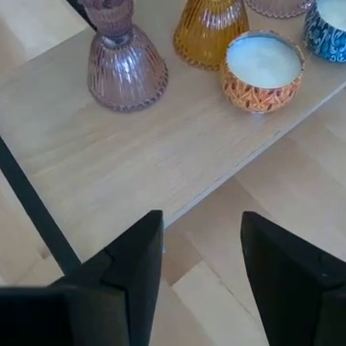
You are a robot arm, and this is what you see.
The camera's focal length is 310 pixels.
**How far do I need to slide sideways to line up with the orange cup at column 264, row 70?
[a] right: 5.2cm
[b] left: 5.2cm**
a

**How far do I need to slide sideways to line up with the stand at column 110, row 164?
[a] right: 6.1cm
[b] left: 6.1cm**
b

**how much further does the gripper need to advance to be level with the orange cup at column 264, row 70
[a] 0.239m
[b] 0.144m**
b

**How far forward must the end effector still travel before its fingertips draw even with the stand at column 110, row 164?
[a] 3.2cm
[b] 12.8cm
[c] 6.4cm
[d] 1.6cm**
b

